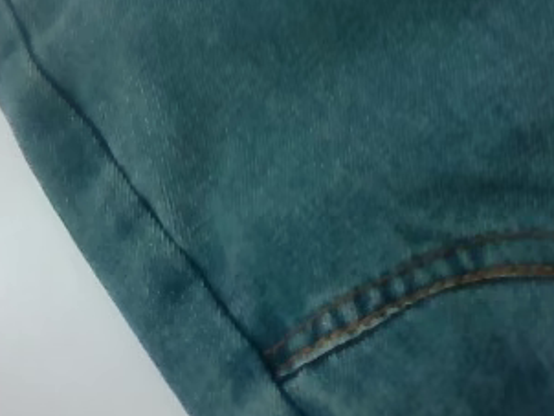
What's the camera depth reading for pixel column 298, row 400 (metres)? No need to be exact. -> 0.25 m
Using depth, how far is pixel column 452, row 253 from pixel column 298, row 400 (metres)? No need to be exact. -> 0.05 m
how far away is pixel column 391, row 334 from the camera in this shot
(in metres) No need to be exact. -> 0.24 m
Less than 0.2 m from the camera: is that where pixel column 164, row 41 is? True or false? -> false
Checking: how far is pixel column 303, row 13 from my camera right now (metres)? No need to be exact. -> 0.26 m
Say the depth of pixel column 452, row 253. (in metres) No need to be exact. -> 0.24 m
How far off is pixel column 164, row 41 from pixel column 391, row 334 (metres)? No need to be exact. -> 0.09 m
